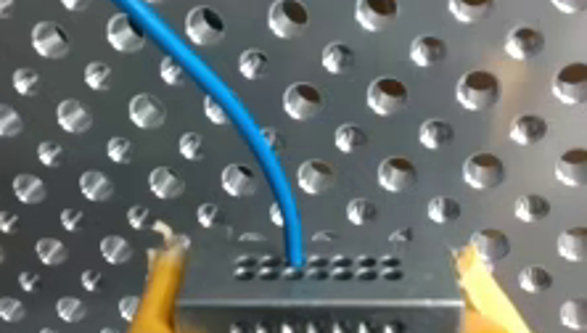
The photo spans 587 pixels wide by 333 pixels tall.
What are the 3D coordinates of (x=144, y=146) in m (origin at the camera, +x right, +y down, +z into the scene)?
(-0.038, -0.005, 0.202)

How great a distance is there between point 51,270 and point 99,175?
0.119ft

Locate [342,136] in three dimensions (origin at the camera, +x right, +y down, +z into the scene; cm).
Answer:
(1.2, -0.7, 18.9)

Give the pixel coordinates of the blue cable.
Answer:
[138,14]

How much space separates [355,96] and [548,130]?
43 millimetres

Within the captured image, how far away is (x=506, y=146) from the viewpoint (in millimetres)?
179

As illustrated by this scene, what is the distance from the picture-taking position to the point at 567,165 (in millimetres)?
183

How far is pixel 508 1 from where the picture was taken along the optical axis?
0.541 ft

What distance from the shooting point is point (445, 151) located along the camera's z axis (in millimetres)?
184

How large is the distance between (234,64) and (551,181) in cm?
7.8

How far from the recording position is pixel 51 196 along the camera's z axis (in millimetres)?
217

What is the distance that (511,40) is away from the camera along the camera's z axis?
17.0cm

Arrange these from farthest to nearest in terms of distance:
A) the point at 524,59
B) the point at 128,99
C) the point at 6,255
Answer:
the point at 6,255 > the point at 128,99 > the point at 524,59

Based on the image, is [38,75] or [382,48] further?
[38,75]

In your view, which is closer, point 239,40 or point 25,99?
point 239,40

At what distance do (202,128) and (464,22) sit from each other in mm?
68

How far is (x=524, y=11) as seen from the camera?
165 millimetres

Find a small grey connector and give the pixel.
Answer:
[318,294]

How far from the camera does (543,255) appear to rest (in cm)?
19.0
